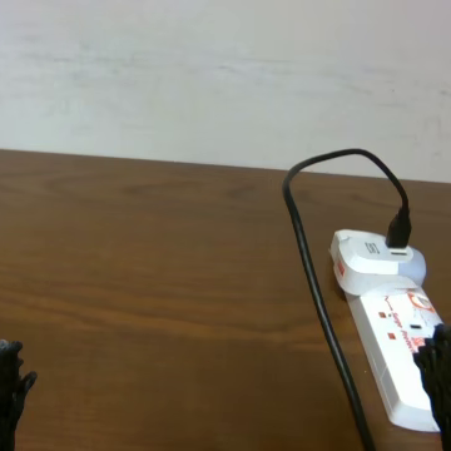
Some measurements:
1. How far are the pincers' tips from the white adapter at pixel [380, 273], in m? Number only.
0.272
